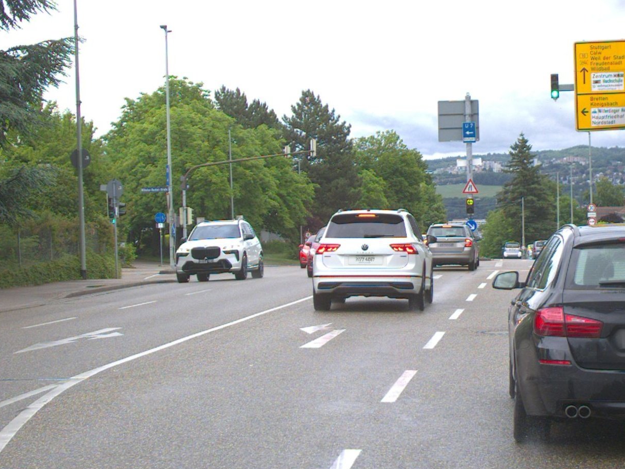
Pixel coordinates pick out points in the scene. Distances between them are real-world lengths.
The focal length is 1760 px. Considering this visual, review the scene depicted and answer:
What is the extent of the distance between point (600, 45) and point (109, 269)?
1850cm

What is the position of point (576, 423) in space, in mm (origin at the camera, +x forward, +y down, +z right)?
(10256, 1095, 1544)

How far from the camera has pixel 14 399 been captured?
591 inches

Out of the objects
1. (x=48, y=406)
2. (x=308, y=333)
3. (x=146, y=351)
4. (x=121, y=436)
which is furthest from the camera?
(x=308, y=333)

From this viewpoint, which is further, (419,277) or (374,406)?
(419,277)

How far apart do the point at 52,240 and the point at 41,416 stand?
36.3 metres

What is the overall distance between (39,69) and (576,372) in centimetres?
3531

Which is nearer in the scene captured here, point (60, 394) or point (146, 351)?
point (60, 394)

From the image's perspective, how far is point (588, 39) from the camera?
58.4m

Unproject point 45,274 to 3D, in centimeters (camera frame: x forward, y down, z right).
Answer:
(4584, 103, -692)

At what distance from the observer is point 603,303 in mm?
10296

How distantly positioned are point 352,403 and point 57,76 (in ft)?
112

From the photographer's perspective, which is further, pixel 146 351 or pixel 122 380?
pixel 146 351

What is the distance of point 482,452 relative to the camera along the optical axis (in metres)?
11.3

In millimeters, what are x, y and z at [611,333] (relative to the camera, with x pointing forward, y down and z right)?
(10248, 578, 1751)

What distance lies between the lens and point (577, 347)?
10.4 meters

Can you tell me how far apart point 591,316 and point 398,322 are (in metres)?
15.2

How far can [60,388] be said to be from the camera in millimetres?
16113

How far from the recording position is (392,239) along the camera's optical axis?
27.8 m

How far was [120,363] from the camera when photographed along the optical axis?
18.6 metres

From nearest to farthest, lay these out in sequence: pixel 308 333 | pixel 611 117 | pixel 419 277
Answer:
pixel 308 333 → pixel 419 277 → pixel 611 117

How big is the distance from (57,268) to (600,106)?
2081 cm

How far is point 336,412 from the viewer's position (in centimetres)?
1366
